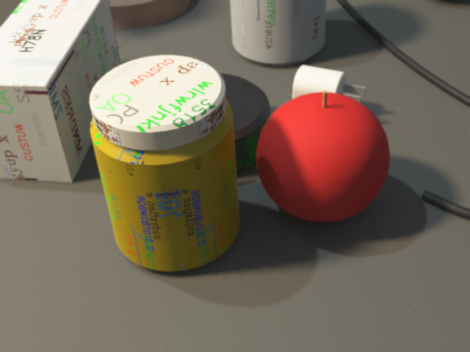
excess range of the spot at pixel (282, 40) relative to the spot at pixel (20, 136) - 10.1 centimetres
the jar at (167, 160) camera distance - 33.6 centimetres
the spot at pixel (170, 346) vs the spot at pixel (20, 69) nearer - The spot at pixel (170, 346)
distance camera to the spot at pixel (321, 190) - 37.6 centimetres
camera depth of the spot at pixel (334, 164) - 37.1 centimetres
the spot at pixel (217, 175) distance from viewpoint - 35.8 centimetres
